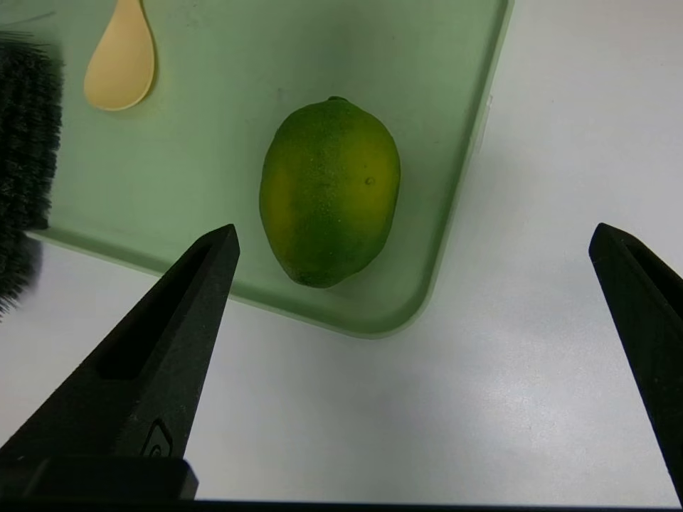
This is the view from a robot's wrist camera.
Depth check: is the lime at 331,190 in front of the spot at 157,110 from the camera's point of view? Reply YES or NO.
YES.
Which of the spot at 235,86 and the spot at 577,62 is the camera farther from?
spot at 235,86
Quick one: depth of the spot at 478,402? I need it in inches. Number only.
10
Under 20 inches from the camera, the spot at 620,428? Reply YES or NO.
YES.
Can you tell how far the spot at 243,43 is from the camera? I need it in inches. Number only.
10
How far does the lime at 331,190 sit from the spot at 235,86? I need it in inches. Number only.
4
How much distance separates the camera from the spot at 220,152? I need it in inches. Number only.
10
